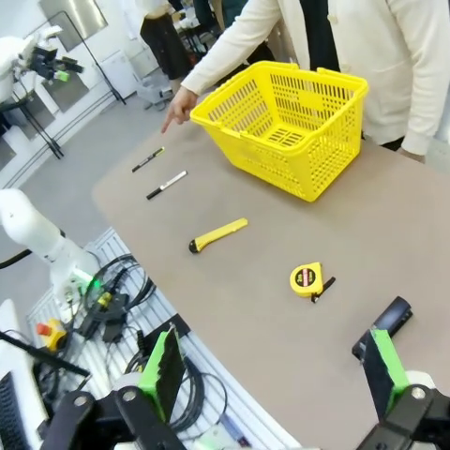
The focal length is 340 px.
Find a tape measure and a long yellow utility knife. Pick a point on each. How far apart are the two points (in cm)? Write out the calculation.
Tape measure: pixel (306, 277), depth ≈ 61.5 cm
Long yellow utility knife: pixel (196, 246), depth ≈ 74.7 cm
Difference across the image ≈ 23.5 cm
Depth difference = 74.7 - 61.5 = 13.2 cm
Distance = sqrt(difference across the image^2 + depth difference^2) = sqrt(23.5^2 + 13.2^2) = 27.0 cm
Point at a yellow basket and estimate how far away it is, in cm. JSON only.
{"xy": [285, 122], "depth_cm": 91.2}
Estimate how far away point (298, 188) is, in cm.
69.9
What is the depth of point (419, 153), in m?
0.738
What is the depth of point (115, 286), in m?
0.960
